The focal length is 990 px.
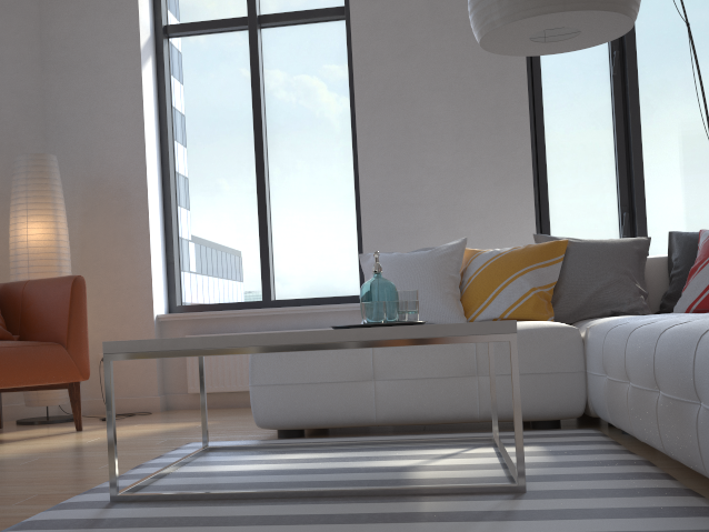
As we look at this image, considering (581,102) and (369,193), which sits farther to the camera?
(581,102)

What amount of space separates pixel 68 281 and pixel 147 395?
4.24 feet

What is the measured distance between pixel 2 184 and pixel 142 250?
3.07 feet

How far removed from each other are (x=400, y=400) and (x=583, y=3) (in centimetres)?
163

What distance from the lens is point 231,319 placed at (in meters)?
6.08

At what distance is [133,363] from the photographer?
234 inches

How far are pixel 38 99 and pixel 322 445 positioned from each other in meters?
3.54

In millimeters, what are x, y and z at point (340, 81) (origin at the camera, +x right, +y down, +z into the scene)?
(-95, -1185, 6430)

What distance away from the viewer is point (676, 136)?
6.24 metres

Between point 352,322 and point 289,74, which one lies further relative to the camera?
point 289,74

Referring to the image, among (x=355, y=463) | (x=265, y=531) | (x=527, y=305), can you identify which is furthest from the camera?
(x=527, y=305)

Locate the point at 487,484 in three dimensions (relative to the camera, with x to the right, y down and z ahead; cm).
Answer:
(34, 56, 252)

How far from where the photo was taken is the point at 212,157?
21.2 feet

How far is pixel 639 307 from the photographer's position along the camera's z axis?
4.54 m

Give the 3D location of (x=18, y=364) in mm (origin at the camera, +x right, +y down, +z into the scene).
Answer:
(-1591, 467, 4539)

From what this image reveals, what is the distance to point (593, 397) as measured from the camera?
3760mm

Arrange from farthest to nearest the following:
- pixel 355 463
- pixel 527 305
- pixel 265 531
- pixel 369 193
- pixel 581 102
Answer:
pixel 581 102 > pixel 369 193 > pixel 527 305 > pixel 355 463 > pixel 265 531

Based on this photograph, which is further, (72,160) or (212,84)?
(212,84)

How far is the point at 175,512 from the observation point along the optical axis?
238 centimetres

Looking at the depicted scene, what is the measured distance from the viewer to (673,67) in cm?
627

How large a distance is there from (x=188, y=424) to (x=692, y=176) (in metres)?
3.43

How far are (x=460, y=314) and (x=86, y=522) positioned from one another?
102 inches

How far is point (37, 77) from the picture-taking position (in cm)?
609
